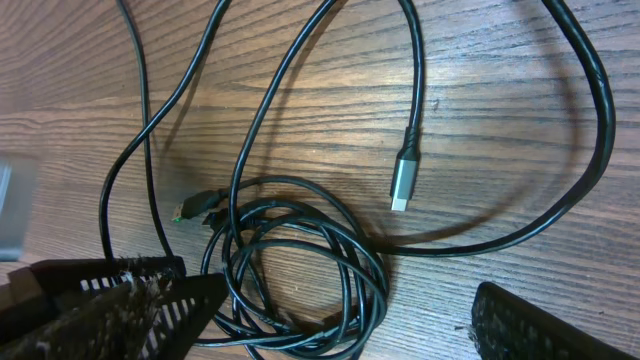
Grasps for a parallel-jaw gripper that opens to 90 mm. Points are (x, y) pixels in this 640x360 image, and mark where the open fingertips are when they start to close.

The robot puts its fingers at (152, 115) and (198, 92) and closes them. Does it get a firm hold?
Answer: No

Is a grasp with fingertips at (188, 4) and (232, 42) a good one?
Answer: No

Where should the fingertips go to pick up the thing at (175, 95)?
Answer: [[161, 93], [184, 120]]

